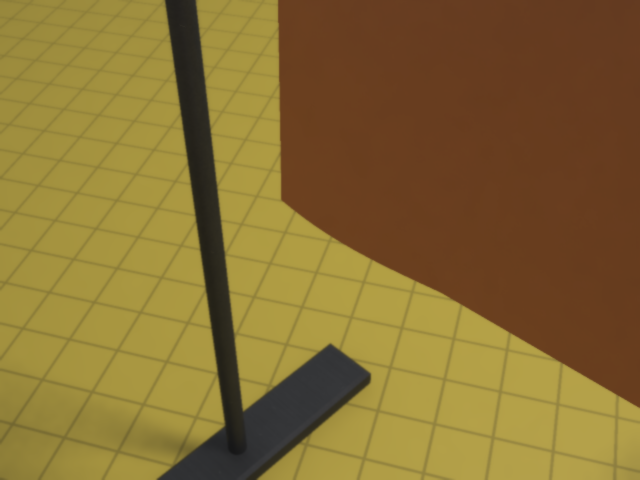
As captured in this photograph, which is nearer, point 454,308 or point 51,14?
point 454,308

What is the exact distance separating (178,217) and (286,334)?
0.126m

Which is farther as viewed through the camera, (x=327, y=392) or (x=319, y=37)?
(x=327, y=392)

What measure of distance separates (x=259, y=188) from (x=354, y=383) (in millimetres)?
186

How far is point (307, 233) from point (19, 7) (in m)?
0.415

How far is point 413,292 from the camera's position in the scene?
1.632 feet

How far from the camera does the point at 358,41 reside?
0.183 metres

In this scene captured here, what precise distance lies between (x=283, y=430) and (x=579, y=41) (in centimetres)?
30.0

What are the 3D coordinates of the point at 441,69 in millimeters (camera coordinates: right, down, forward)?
(25, -35, 172)

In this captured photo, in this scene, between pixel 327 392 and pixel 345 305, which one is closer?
pixel 327 392

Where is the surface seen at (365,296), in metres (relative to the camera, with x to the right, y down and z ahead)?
(0.027, 0.034, 0.495)

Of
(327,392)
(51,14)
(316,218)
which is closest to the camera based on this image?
(316,218)

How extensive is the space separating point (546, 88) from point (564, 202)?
2.5cm

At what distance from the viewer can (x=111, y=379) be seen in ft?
1.479

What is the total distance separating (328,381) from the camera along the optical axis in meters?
0.434

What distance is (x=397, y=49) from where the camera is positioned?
176 millimetres

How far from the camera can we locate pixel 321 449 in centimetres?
41.7

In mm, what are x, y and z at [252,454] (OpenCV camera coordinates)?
(-33, 103, 402)

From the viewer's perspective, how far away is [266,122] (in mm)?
630

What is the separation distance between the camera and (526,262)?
18.4cm

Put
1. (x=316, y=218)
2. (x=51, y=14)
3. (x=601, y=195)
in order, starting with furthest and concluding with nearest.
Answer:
(x=51, y=14)
(x=316, y=218)
(x=601, y=195)

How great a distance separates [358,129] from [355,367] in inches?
10.29

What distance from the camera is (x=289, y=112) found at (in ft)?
0.701
